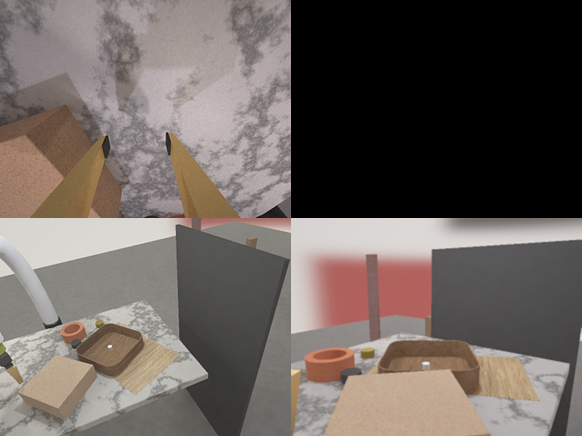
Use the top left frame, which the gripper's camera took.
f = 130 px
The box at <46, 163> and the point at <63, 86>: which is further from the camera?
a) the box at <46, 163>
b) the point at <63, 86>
b
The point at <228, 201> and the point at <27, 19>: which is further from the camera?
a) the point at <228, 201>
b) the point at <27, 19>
a
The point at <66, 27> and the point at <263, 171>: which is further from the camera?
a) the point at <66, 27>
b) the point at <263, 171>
b
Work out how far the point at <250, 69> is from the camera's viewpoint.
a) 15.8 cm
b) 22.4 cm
a
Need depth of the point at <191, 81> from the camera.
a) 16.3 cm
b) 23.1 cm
a
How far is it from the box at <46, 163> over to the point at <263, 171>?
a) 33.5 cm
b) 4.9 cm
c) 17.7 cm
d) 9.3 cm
a
